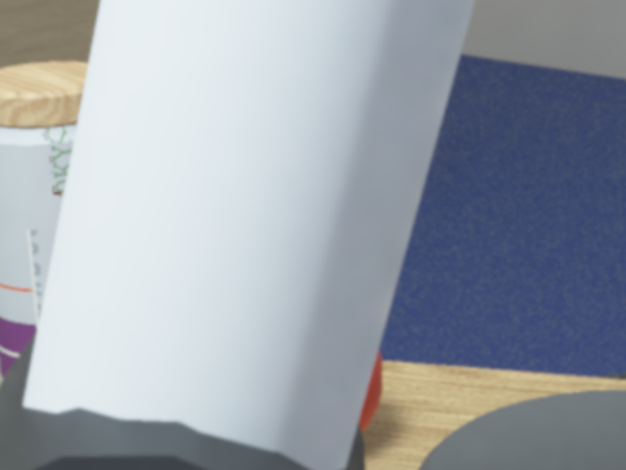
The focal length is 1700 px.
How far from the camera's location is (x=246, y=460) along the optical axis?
27.2cm

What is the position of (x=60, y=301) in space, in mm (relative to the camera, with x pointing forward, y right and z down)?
(284, -43, 11)

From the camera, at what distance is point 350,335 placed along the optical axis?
0.28 metres

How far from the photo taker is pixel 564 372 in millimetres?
2388

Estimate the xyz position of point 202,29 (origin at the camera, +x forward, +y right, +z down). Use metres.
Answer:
(0.256, -0.017, -0.031)

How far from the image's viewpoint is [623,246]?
113.76 inches

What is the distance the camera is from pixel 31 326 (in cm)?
69.9

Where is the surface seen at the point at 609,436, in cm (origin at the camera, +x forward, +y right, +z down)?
(65.1, 11.4, 7.7)

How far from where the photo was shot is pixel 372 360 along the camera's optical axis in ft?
0.97

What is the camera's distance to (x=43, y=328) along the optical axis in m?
0.29

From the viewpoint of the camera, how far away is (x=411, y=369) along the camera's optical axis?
76.7cm

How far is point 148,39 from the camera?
0.859 feet
